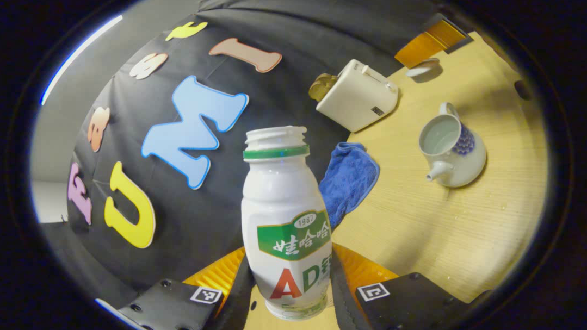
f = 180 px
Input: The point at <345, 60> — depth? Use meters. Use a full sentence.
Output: From the lens, the point at <345, 60> is about 0.636 meters away.
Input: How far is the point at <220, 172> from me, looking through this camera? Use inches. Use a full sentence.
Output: The point at <220, 172> sits 20.9 inches from the camera.
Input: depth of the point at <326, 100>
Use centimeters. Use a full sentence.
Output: From the lens, the point at <326, 100> is about 47.7 centimeters away.
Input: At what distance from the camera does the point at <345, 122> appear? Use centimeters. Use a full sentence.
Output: The depth of the point at <345, 122> is 54.2 centimeters.
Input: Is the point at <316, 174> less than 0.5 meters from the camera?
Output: No
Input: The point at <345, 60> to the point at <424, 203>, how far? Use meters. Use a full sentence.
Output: The actual distance between the point at <345, 60> and the point at <424, 203> is close to 0.752 meters.
